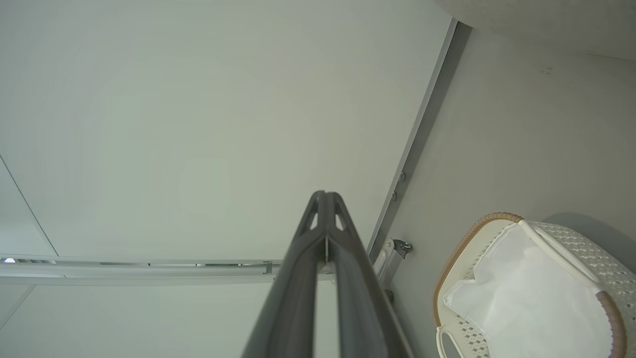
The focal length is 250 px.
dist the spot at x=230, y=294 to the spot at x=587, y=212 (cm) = 89.0
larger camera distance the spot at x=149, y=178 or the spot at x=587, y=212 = spot at x=149, y=178
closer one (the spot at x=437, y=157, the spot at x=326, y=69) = spot at x=326, y=69
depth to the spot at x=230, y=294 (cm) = 79.8
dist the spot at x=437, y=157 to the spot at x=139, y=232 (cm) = 97.9
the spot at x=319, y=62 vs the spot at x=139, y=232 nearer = spot at x=319, y=62
